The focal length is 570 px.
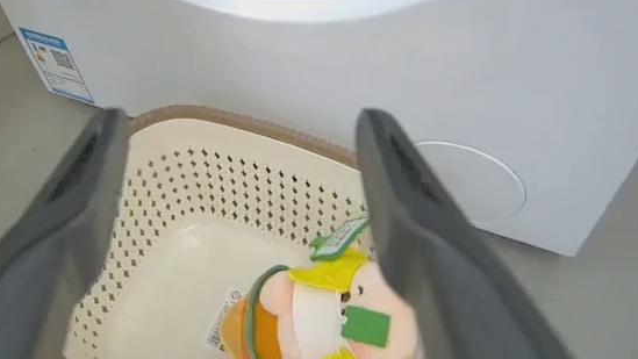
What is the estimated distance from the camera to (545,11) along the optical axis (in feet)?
1.167

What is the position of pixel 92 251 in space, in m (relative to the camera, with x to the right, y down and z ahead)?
(-0.035, 0.011, 0.089)

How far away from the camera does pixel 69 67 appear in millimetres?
617

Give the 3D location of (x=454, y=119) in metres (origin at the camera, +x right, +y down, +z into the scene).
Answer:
(0.102, -0.048, 0.457)

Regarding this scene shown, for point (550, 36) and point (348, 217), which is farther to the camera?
point (348, 217)

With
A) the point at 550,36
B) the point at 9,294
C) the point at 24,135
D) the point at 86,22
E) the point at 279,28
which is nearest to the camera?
the point at 9,294

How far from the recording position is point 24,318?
0.071 meters

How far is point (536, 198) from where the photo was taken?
0.502 metres

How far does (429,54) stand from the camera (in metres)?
0.415

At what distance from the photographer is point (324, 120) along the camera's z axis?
0.516 meters

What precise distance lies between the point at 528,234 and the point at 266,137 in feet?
0.805

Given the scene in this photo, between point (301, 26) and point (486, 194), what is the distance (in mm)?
216

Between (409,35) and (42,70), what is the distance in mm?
464

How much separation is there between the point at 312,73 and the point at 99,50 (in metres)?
0.243

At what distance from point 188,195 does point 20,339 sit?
1.672 feet

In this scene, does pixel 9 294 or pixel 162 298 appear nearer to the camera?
pixel 9 294

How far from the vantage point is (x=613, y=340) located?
0.545 metres

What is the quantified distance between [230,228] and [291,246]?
6.6cm

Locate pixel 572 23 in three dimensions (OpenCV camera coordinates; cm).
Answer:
(15.0, -9.4, 35.7)

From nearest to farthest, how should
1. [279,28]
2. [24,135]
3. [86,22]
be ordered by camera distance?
1. [279,28]
2. [86,22]
3. [24,135]

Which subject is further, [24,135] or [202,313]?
[24,135]

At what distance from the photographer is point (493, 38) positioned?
1.261 feet

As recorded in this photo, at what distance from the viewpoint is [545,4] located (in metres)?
0.352
